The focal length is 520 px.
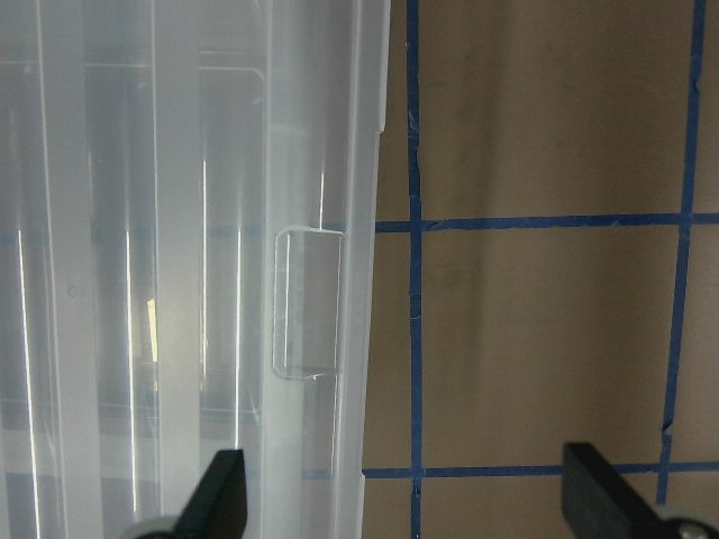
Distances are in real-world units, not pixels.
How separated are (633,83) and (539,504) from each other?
1.296ft

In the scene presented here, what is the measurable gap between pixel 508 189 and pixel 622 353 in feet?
0.61

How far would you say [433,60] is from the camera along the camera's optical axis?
436 mm

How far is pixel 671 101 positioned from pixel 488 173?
16.4 centimetres

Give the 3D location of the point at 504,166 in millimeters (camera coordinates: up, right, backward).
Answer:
(89, 123, -451)

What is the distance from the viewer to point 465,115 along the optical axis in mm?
444

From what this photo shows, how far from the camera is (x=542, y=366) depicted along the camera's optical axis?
1.583ft

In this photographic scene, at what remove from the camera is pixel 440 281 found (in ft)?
1.54

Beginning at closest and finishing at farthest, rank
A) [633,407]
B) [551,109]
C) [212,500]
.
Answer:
1. [212,500]
2. [551,109]
3. [633,407]

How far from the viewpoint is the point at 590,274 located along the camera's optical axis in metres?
0.47

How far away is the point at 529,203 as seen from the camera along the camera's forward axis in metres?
0.46

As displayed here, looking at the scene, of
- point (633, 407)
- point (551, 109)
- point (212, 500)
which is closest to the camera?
point (212, 500)

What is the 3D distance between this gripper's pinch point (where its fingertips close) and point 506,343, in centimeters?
34.1

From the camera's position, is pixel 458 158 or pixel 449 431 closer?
pixel 458 158

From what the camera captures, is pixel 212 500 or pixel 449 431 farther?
pixel 449 431

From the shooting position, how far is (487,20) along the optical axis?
0.43 meters

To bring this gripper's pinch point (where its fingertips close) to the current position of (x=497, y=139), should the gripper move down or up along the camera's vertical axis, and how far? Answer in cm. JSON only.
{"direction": "up", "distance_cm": 16.9}

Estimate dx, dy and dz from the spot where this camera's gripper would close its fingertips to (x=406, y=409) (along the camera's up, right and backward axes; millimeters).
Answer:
(-74, 30, -331)

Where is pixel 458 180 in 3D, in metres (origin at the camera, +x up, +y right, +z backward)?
(0.078, 0.084, -0.454)

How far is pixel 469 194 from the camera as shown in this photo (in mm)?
456

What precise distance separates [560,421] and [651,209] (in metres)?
0.21

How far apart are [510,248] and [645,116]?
0.16m

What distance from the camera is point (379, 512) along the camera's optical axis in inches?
20.10

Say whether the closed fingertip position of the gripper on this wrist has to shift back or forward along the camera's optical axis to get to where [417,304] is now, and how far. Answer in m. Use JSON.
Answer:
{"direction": "forward", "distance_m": 0.314}

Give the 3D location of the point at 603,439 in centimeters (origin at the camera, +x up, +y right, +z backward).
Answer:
(-16.1, 22.9, -49.4)

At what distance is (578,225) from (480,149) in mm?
109

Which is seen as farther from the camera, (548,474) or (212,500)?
(548,474)
